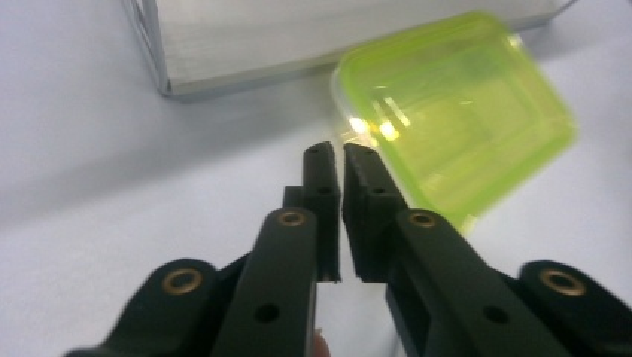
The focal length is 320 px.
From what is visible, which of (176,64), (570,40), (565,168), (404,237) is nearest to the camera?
(404,237)

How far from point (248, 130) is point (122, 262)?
95 millimetres

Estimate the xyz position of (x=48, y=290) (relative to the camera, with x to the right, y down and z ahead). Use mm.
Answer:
(-116, 49, 139)

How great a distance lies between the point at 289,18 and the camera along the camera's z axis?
0.214 metres

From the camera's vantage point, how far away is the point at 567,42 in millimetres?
346

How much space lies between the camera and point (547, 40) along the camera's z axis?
33.5 centimetres

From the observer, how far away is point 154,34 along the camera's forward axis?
0.142 metres

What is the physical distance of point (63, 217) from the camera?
15.0 centimetres

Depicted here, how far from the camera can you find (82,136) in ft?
0.540

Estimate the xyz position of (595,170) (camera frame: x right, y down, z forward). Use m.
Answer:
(0.251, -0.008, 0.289)

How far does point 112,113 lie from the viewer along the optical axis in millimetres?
173

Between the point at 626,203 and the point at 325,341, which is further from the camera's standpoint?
the point at 626,203

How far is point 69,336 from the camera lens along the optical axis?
136 millimetres

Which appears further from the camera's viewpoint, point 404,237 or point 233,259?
point 233,259

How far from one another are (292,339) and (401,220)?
0.039m

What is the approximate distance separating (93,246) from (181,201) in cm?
4.3

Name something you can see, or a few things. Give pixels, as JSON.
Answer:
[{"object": "green container", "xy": [455, 110]}]

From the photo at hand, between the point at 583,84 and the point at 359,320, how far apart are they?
1.121ft
